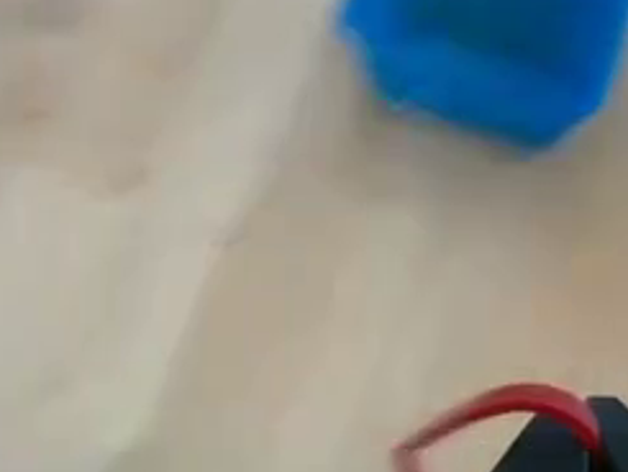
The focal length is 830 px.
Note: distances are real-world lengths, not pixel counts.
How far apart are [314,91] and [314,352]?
12.7 centimetres

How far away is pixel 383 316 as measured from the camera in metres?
0.349

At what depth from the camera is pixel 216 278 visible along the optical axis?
0.360 m

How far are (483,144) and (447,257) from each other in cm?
6.1

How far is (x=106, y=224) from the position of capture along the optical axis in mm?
372

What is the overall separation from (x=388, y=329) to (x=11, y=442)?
0.482 feet

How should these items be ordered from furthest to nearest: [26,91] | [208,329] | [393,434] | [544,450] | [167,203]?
[26,91]
[167,203]
[208,329]
[393,434]
[544,450]

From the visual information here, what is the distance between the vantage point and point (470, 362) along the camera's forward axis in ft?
1.113

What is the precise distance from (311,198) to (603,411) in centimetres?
28.6

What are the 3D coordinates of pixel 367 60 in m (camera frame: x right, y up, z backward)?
(0.025, 0.075, -0.367)

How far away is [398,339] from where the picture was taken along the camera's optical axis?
0.345 m

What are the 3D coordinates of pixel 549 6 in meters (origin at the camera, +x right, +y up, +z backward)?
(0.119, 0.116, -0.414)

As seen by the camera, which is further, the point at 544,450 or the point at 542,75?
the point at 542,75

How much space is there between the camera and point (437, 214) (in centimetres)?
37.0

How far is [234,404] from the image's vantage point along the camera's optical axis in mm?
336

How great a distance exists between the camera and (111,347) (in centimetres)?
34.8

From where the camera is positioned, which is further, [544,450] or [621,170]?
[621,170]
